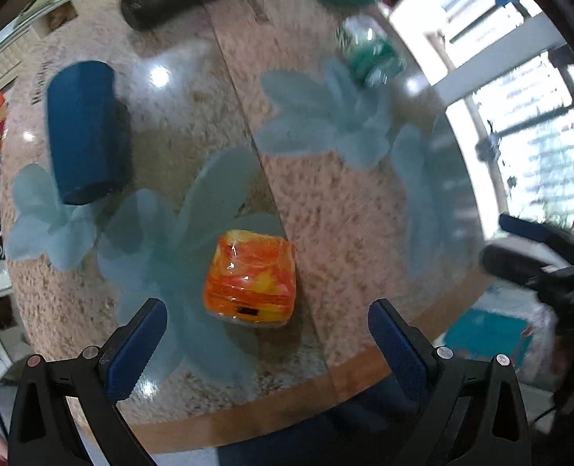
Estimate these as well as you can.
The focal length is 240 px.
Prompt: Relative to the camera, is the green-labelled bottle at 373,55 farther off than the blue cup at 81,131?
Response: yes

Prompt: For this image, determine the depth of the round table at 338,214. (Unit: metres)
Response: 0.227 metres

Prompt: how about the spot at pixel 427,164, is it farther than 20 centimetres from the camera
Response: yes

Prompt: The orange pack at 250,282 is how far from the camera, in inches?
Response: 5.6 inches

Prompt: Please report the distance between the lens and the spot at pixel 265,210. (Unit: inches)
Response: 8.2 inches

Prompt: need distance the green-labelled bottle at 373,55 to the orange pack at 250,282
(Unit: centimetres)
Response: 25.4 centimetres

